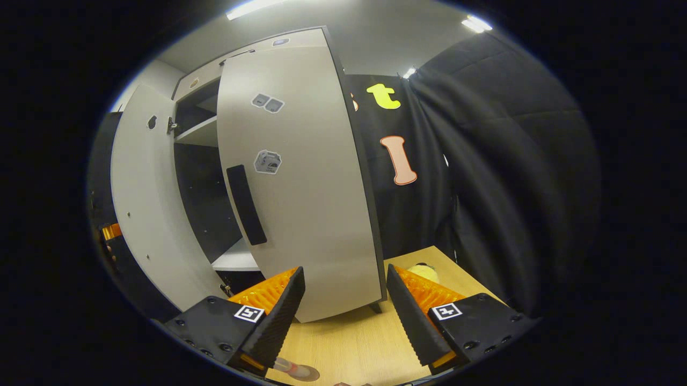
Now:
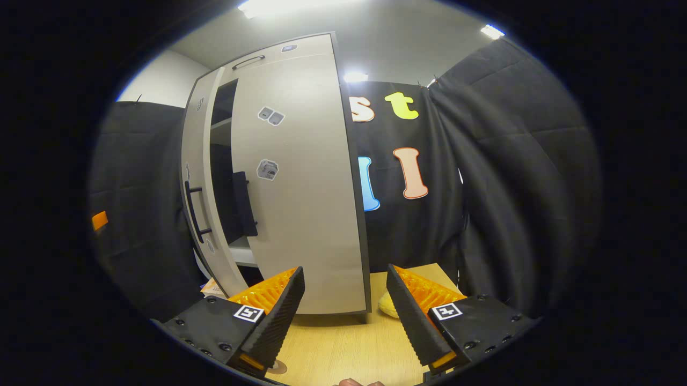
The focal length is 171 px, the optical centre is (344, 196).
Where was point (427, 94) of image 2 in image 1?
[407, 84]
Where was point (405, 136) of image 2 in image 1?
[389, 126]
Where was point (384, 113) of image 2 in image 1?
[367, 104]
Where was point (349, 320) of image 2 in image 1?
[363, 310]
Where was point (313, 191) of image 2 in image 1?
[320, 180]
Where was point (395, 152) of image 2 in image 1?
[382, 141]
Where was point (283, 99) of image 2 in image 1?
[279, 87]
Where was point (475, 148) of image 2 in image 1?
[459, 133]
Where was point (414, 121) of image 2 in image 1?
[397, 111]
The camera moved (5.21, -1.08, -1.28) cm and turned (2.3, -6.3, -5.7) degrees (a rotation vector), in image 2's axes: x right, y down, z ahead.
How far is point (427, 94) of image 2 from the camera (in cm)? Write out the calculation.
In image 1: (407, 84)
Lens distortion: too large to triangulate
Depth ≈ 92.1 cm
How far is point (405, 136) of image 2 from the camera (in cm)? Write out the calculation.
In image 1: (389, 126)
Lens distortion: too large to triangulate
Depth ≈ 88.4 cm
